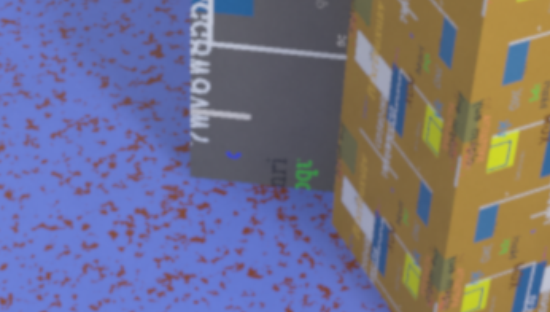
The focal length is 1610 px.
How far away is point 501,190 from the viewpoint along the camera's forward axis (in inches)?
19.45

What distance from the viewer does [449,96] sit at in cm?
47.1

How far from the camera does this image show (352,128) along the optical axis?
54.4 cm

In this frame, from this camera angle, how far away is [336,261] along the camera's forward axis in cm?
57.2

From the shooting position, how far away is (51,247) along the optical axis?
0.571 meters

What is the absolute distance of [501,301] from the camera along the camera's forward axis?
1.752 ft

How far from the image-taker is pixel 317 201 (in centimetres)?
59.4

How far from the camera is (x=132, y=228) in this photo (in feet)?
1.903
